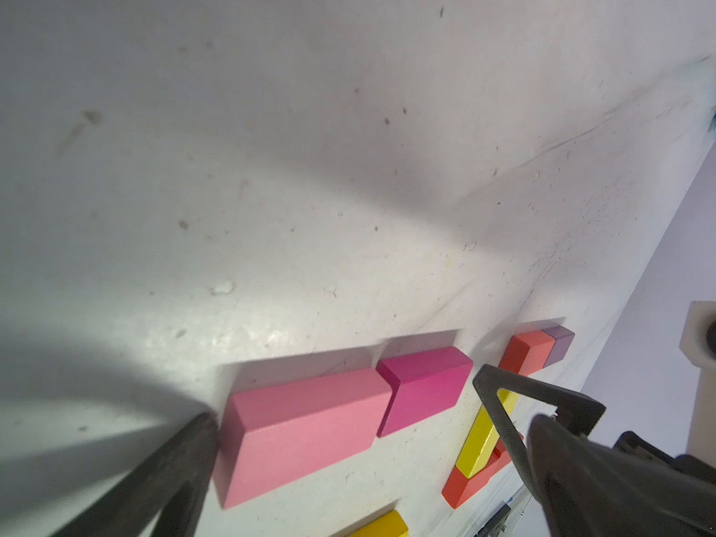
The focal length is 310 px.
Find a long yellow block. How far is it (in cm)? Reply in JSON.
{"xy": [483, 437], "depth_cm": 25.0}
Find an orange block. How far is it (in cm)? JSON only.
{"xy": [529, 346], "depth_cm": 22.9}
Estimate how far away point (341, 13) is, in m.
0.074
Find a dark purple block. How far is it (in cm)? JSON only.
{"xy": [560, 333], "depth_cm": 29.0}
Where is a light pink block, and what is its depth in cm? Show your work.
Position in the image: (295, 427)
Edges: (218, 456), (388, 384)
Size in the image = √((388 − 218)² + (456 − 384)²) = 185 px
Real size ≈ 6.2 cm
Distance from the camera = focal length × real size / size in the image = 310 × 6.2 / 185 = 10.4 cm
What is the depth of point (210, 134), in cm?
6.8
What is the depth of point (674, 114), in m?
0.290
